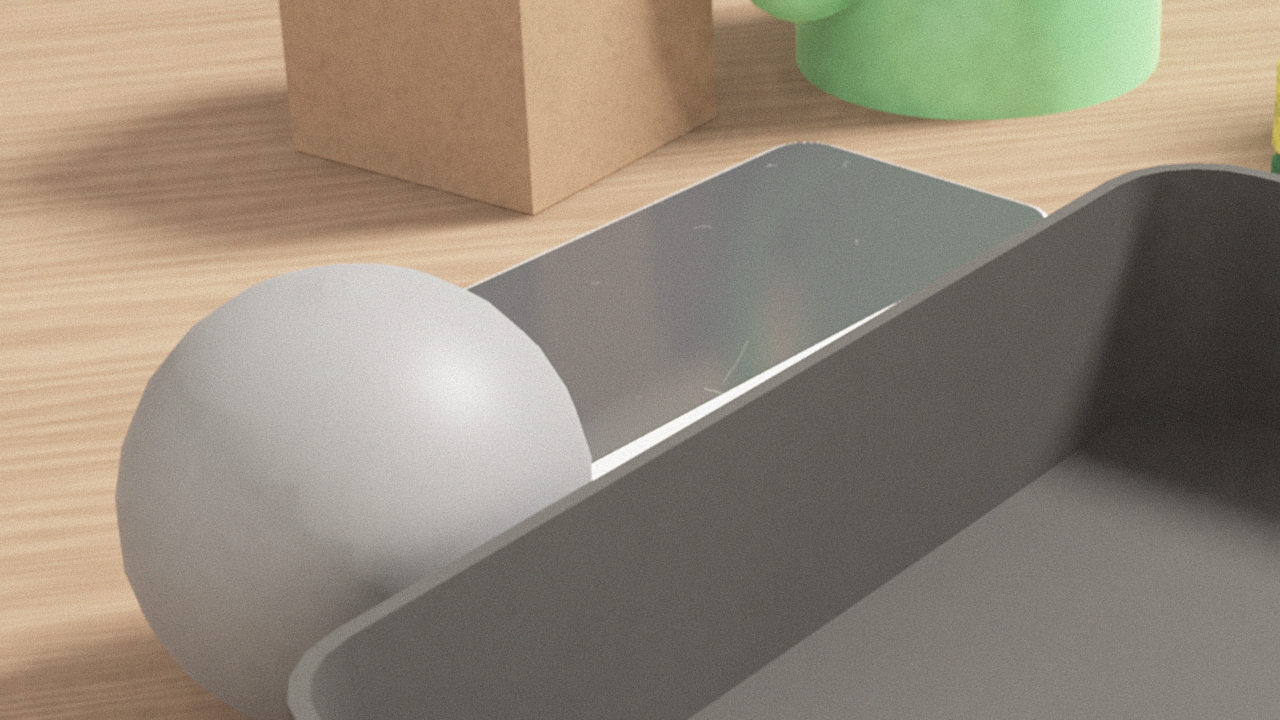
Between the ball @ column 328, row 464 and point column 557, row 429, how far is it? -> Approx. 35 millimetres.
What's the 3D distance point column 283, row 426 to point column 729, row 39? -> Approx. 309 millimetres.
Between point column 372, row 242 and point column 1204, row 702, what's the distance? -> Approx. 222 millimetres.
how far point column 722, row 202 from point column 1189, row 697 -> Approx. 181 millimetres.
